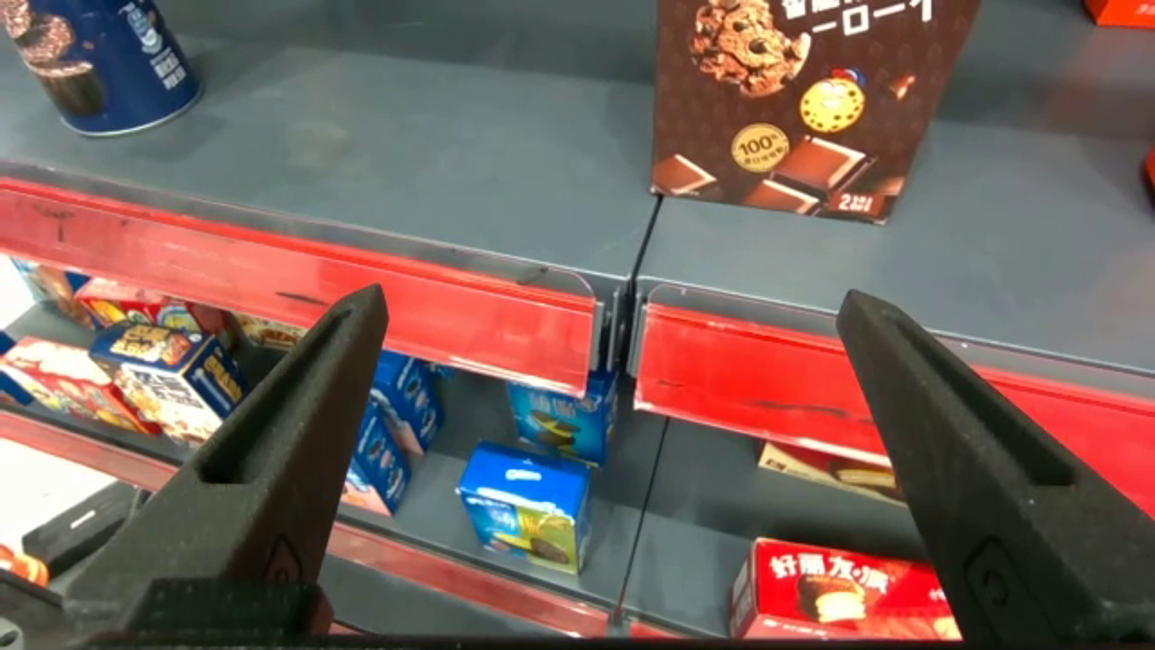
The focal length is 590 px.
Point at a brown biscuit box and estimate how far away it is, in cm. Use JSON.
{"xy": [803, 80], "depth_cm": 19.7}
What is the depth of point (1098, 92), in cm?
27.4
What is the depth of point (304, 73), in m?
0.331
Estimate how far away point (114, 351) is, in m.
0.534
